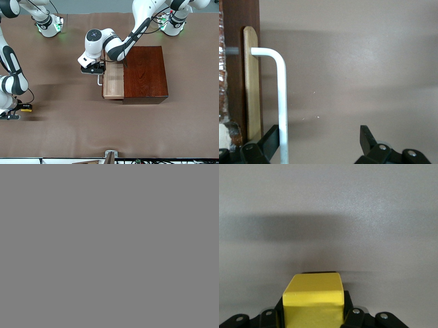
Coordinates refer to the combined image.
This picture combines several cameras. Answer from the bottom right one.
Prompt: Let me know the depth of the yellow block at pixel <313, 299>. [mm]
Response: Roughly 122 mm from the viewpoint.

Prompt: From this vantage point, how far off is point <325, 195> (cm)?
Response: Estimated at 15.9 cm.

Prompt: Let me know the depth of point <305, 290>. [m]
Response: Approximately 0.127 m.

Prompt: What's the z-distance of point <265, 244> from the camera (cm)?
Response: Looks like 16.6 cm.

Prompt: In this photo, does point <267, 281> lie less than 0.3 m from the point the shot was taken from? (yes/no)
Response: Yes

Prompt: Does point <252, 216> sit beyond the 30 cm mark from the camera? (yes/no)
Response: No

